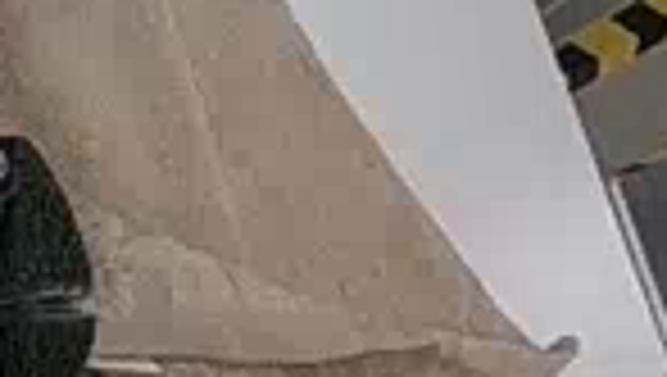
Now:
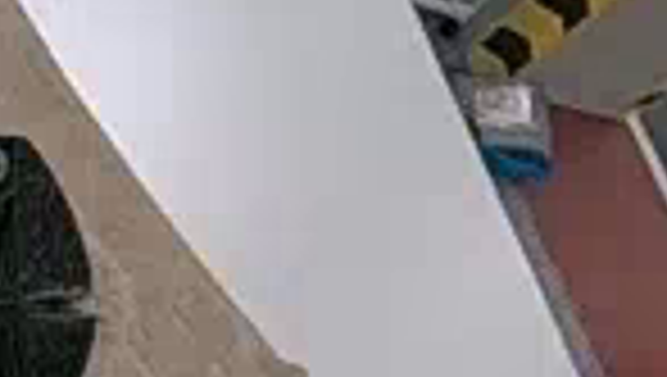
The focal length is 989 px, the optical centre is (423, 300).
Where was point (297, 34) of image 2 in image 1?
[466, 72]
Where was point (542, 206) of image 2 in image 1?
hidden
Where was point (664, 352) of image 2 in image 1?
out of view
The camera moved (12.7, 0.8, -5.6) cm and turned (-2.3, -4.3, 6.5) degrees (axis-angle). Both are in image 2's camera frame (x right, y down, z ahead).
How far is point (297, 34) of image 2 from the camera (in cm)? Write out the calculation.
Same point in image 1: (466, 72)
Lens distortion: small
Without the rotation = (466, 72) rotated by (2.3, 4.3, -6.5) degrees = (513, 21)
Parallax in x = 513 - 297 = 216 px
Pixels from centre = 513 - 423 = 90 px
Depth = (focal length * move right - pixels from centre * move ahead) / parallax = (989 * 12.7 - 90 * (-5.6)) / 216 = (12560.3 - (-504)) / 216 = 13064.3 / 216 = 60.5 cm
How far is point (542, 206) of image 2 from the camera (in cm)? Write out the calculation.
Same point in image 1: hidden, so can't triangulate
Depth by eye: about 262.0 cm
